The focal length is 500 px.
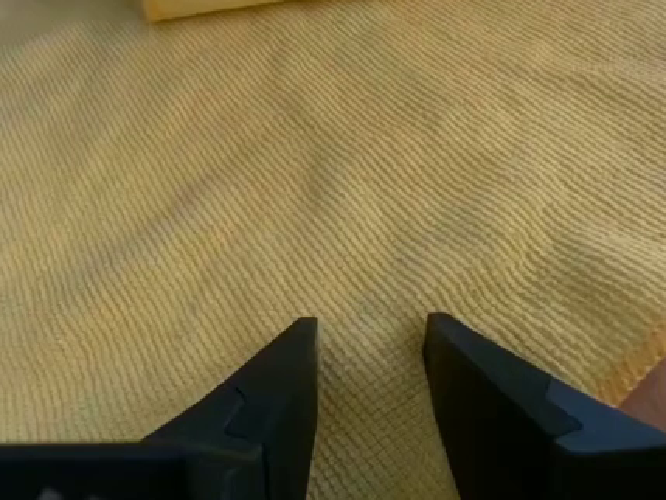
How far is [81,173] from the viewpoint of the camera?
0.142 m

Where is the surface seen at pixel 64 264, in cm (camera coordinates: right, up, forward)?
(-6.9, -0.4, 12.8)

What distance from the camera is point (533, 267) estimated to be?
0.113 m

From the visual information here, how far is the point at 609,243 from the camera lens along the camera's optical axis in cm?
11.1

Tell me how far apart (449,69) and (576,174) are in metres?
0.047

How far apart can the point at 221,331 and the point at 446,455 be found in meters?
0.056

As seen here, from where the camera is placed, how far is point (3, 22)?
7.08 inches

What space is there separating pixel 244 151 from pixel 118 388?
0.069m

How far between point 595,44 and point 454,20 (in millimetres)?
40

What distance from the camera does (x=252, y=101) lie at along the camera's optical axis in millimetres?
150

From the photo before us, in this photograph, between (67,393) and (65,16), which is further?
(65,16)

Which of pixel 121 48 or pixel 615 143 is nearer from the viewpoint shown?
pixel 615 143

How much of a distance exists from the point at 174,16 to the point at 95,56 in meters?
0.030

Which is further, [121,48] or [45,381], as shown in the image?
[121,48]

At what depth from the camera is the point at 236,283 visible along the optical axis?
121 millimetres

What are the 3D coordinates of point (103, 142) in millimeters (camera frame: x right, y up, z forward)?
(-68, 32, 147)

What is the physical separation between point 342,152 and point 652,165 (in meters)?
0.077

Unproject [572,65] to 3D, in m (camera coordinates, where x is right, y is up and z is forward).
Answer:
(0.066, 0.051, 0.138)

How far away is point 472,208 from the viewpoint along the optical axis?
12.1cm

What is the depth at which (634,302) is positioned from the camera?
103 mm

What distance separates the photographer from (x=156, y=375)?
0.113m
